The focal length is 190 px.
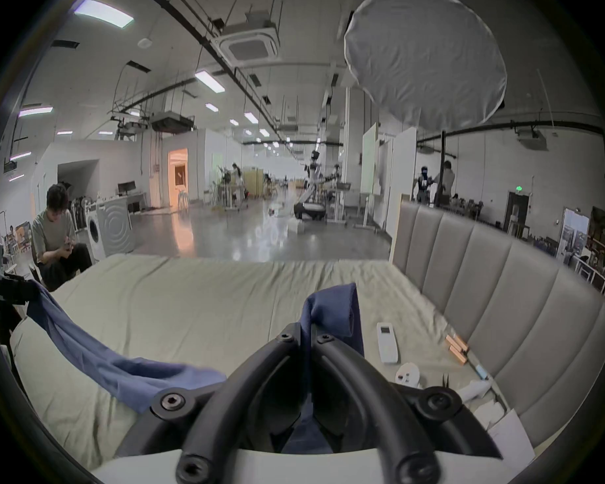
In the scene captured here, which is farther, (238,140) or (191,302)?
(238,140)

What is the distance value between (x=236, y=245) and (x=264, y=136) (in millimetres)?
5888

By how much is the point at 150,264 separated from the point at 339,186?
3775 mm

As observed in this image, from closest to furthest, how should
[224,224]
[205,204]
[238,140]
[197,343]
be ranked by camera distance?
[197,343]
[224,224]
[205,204]
[238,140]

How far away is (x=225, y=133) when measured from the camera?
21.367 ft

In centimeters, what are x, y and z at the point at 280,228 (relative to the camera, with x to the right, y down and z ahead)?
(-41.6, -25.5, 350.1)

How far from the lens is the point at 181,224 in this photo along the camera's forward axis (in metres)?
3.772

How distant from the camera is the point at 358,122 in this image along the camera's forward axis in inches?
193.53

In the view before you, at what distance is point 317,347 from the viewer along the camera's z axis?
0.269 ft

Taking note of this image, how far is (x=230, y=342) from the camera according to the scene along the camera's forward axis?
0.458 meters

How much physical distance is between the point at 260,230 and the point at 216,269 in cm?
256.9

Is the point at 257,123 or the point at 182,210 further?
the point at 257,123

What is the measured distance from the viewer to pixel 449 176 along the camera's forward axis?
120.31 inches

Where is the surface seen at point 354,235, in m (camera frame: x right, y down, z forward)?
(0.912, -0.118, 3.199)

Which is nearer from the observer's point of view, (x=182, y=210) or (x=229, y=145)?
(x=182, y=210)

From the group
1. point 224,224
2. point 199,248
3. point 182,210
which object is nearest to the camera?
point 199,248

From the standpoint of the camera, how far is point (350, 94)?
4.634 m

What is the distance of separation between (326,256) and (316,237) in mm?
787

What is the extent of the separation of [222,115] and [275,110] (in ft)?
7.141

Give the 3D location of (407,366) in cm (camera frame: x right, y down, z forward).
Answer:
(24.9, 29.6, 33.3)

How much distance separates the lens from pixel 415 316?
1.793 ft

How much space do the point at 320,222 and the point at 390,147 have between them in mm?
2108

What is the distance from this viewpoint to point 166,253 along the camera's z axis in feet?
7.460
